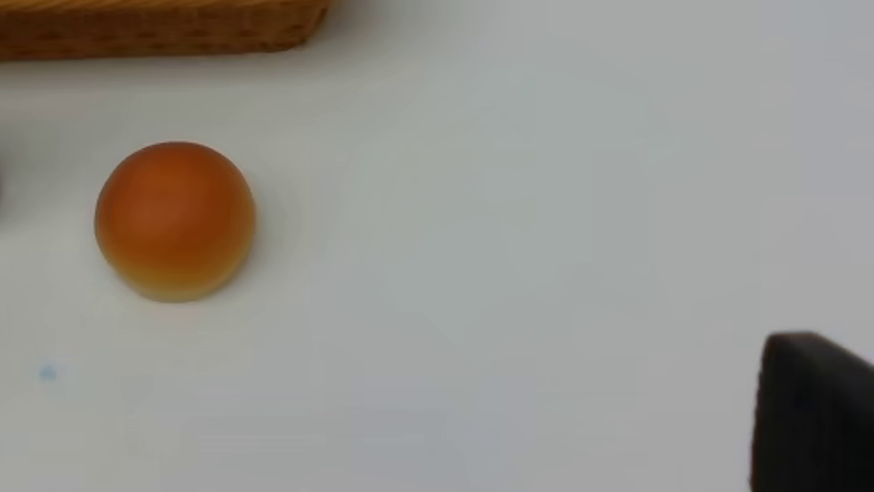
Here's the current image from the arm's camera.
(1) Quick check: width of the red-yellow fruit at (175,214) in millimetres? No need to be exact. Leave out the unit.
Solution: 65
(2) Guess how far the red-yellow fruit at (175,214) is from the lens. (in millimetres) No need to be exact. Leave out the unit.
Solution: 419
